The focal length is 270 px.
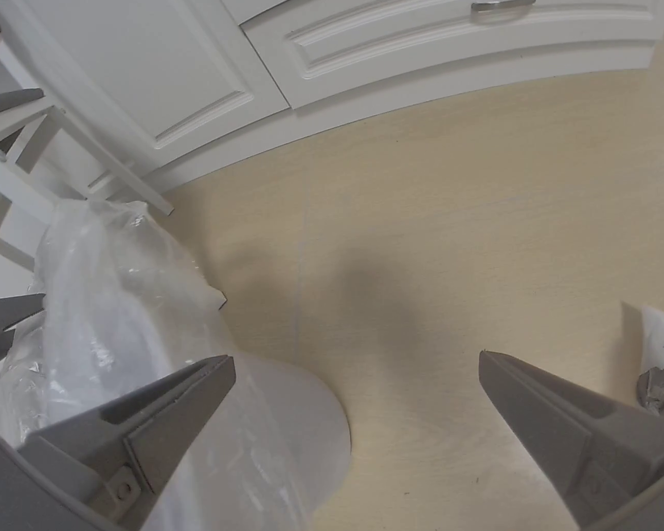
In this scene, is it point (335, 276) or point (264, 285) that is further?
point (264, 285)

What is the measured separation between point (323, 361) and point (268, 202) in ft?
1.00

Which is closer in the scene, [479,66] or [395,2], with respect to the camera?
[395,2]

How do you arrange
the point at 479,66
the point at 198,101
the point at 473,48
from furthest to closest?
1. the point at 198,101
2. the point at 479,66
3. the point at 473,48

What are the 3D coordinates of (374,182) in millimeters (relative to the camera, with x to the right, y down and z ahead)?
(67, -132, 408)

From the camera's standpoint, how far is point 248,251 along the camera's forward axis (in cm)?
45.9

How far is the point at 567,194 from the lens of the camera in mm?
269

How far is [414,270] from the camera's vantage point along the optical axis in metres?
0.33

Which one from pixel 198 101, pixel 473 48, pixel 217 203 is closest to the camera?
pixel 473 48

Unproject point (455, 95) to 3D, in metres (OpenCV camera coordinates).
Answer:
(0.235, -0.317, 0.410)

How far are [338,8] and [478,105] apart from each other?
0.29 metres

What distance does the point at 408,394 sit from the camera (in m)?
0.28

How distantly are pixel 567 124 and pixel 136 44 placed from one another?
74.6 cm

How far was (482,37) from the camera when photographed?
0.951 feet

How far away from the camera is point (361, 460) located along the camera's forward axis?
0.27m

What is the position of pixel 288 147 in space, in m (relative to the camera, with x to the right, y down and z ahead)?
(-0.097, -0.252, 0.539)

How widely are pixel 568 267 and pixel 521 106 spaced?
0.30 m

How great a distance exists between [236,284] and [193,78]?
0.38 metres

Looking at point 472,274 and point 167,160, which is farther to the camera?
point 167,160

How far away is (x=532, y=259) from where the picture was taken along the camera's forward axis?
0.27 metres

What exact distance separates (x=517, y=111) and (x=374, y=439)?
531 millimetres

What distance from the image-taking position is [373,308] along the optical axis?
0.33 m

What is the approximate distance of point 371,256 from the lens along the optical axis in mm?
359
